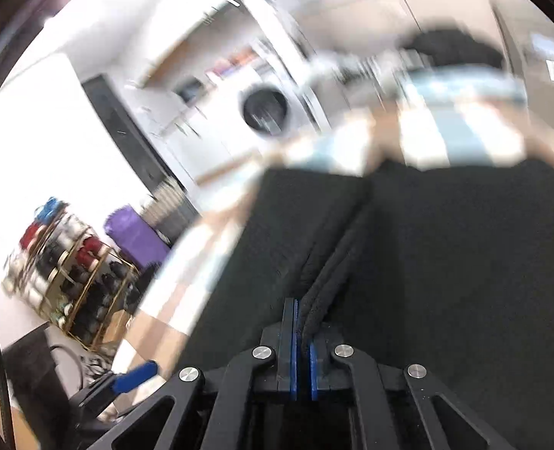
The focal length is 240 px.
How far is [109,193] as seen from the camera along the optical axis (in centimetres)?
172.2

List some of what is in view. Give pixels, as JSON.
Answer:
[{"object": "soft ridge", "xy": [327, 260]}]

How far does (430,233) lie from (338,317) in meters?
0.104

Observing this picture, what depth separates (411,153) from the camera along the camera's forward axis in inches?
12.24

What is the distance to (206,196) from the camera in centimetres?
273.7

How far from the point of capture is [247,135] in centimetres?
247.3

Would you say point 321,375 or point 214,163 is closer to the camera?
point 321,375

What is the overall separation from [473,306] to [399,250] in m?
0.076

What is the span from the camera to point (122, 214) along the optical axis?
1508 mm

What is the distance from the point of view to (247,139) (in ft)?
8.282

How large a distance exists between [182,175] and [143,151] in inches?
29.51

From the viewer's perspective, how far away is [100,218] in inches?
63.75

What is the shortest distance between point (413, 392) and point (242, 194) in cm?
49.6

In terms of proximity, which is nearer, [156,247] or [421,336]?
[421,336]

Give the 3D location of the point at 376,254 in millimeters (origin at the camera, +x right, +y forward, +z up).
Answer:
(80, 177, -23)

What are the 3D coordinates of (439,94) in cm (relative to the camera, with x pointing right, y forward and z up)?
(72.1, 76.7, 63.5)

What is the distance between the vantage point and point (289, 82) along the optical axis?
6.050 ft

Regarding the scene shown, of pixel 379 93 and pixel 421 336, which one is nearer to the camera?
pixel 421 336
